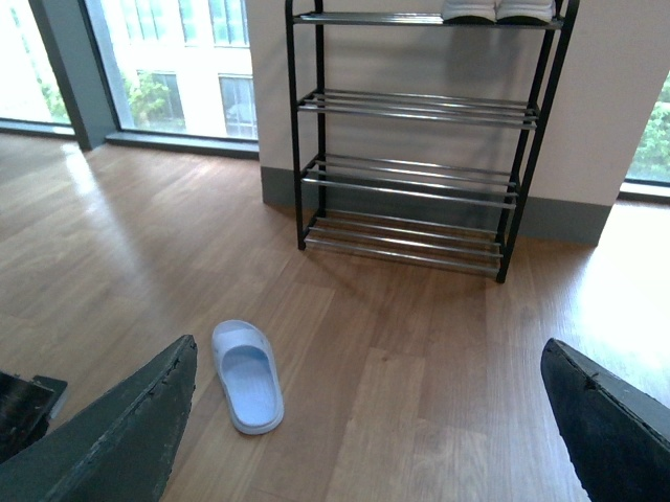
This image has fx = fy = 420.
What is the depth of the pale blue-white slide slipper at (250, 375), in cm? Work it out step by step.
Physical size ~ 9.5 cm
Endpoints: (222, 382), (275, 369)
Apparent size = sqrt((275 - 222)**2 + (382 - 369)**2) = 55 px
Depth = focal length * physical size / apparent size = 420 * 9.5 / 55 = 72.5 cm
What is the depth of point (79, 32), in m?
1.613
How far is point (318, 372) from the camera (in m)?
0.747
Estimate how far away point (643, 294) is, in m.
0.937
